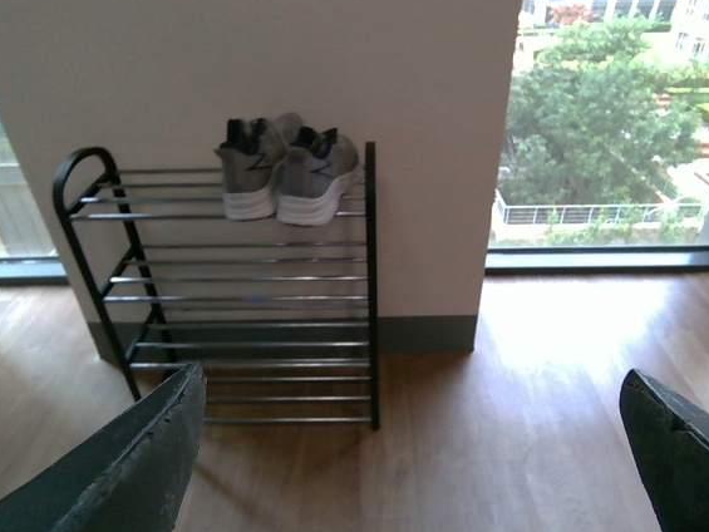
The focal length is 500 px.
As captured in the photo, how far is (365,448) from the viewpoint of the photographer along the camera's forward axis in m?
0.954

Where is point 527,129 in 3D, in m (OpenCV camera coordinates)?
(0.434, -0.342, 1.236)

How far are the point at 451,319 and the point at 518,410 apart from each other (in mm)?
234

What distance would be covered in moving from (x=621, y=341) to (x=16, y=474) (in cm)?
131.7

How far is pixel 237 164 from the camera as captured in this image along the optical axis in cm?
71.9

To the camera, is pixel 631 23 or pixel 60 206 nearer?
pixel 60 206

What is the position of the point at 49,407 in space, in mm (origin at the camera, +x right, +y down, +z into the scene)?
(-663, 307, 1100)

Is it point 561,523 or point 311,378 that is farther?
point 311,378

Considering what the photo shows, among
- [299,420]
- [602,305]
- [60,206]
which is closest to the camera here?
[60,206]

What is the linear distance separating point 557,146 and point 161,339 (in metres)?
1.077

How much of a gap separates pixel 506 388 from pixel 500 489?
250 mm

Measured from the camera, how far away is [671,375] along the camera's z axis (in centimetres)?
108.7

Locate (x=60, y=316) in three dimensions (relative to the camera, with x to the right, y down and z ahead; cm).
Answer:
(-80.4, 14.0, 139.0)

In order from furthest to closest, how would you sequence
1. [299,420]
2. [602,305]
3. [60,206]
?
[602,305] → [299,420] → [60,206]

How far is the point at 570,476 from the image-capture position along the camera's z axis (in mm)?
874

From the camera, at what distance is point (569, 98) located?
1193mm

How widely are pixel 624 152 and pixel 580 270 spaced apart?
0.353m

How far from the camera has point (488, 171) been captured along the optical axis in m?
0.849

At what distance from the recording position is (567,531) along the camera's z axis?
795mm

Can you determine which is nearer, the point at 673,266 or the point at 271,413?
the point at 271,413

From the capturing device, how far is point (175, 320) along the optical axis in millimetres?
1132

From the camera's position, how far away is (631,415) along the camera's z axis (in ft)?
0.306

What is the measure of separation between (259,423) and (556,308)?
32.19 inches
